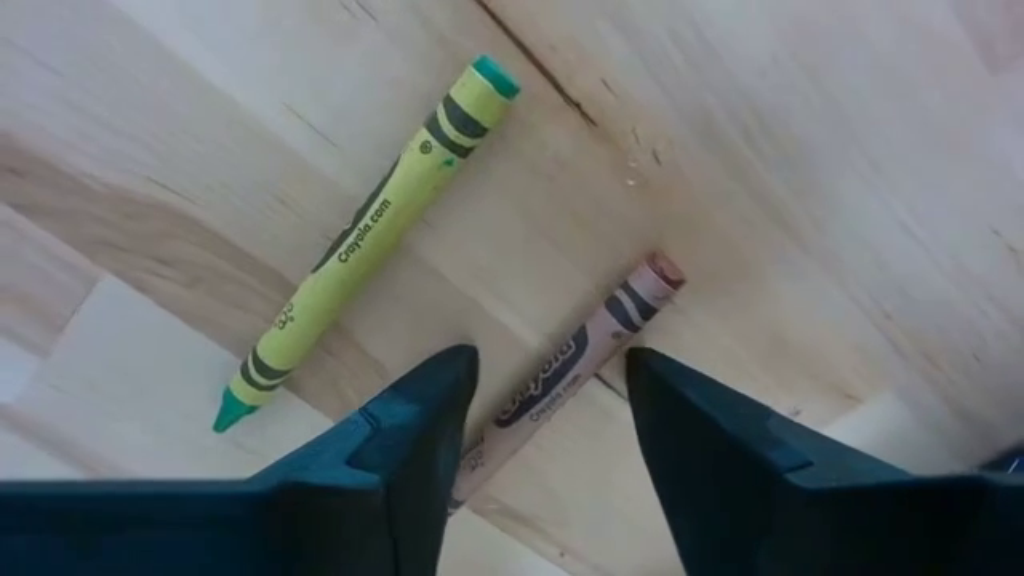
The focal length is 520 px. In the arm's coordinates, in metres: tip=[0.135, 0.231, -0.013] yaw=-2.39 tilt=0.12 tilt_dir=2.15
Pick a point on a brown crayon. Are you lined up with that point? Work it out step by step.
Brown crayon: at (559, 376)
Going straight down, the gripper lands at: (557, 373)
Error right in the image ≈ 0.001 m
Error up in the image ≈ -0.001 m
Image right, in the arm's axes = (cos(yaw), sin(yaw)) = (cos(-2.39), sin(-2.39)) = (-0.731, -0.683)
Image up, in the arm's axes = (-sin(yaw), cos(yaw)) = (0.683, -0.731)
Move = error right * image right + error up * image up = 0.001 * (-0.731, -0.683) + (-0.001) * (0.683, -0.731) = (-0.001, 0.000) m
Goal = tip + move = (0.135, 0.231) + (-0.001, 0.000) = (0.134, 0.231) m
Distance to move = sqrt((-0.001)^2 + 0.000^2) = 0.001 m
Lined up (within 0.02 m)? 0.001 < 0.02, so yes
